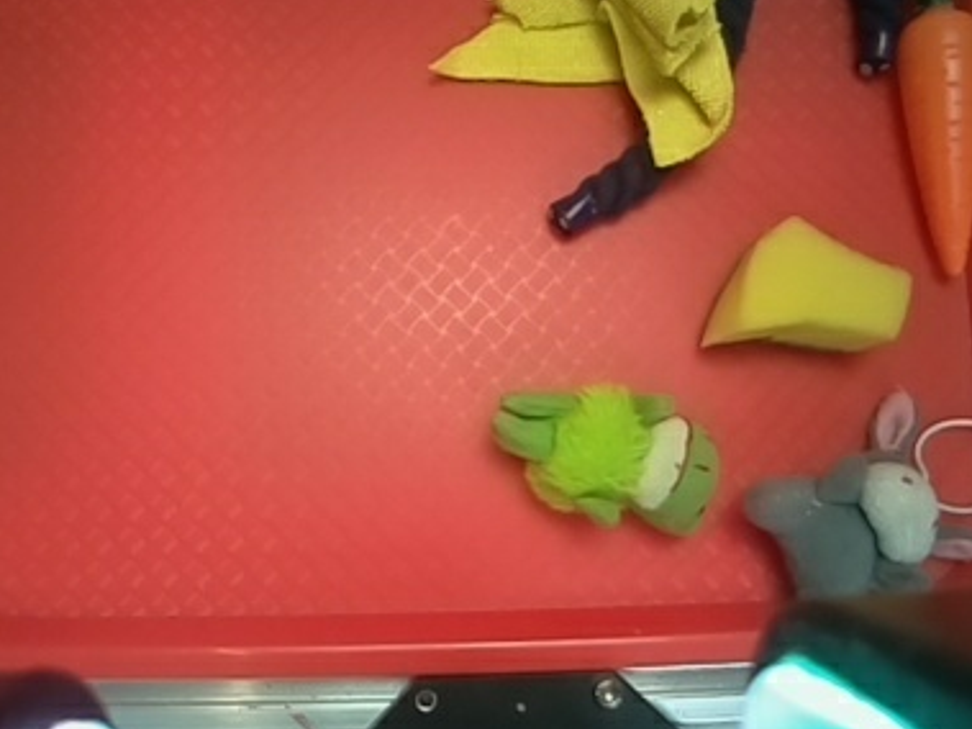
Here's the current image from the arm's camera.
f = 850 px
In pixel coordinates where y counts downward from the top row, which of the green animal seen at (609, 455) or the yellow sponge has the smaller y value?
Answer: The yellow sponge
With y measured downward from the top of the image, whose center has the higher y number, the yellow sponge or the grey plush animal seen at (860, 512)?
Answer: The grey plush animal
A sideways reach starts at the grey plush animal seen at (860, 512) and ends at the green animal seen at (609, 455). Which image direction is that, left or right?
Answer: Left
Because of the yellow sponge, which side of the frame is the risky lane, right or left?
Answer: Right
In photo terms, if a rope tied to the yellow sponge is pulled leftwards, does the yellow sponge move toward the centre or away from the centre?
Answer: Toward the centre
